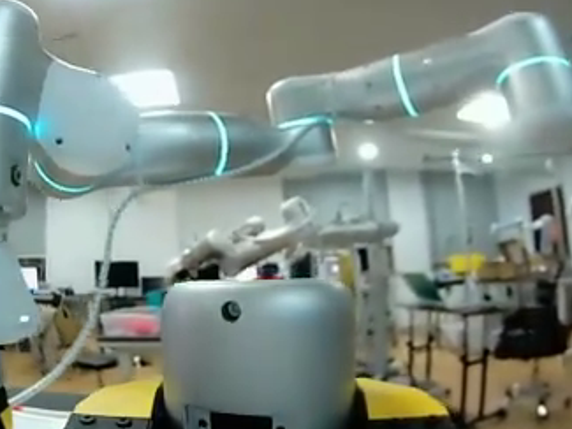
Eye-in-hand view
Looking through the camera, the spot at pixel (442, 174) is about 497 cm away.
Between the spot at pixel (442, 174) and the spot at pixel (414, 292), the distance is 315 cm.
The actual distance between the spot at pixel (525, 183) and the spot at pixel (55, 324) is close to 646 cm.
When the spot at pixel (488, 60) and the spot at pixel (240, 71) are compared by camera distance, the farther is the spot at pixel (240, 71).
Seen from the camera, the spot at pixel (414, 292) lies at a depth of 235 cm.
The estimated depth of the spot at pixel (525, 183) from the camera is 497 cm.
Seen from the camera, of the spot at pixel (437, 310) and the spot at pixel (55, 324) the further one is the spot at pixel (55, 324).
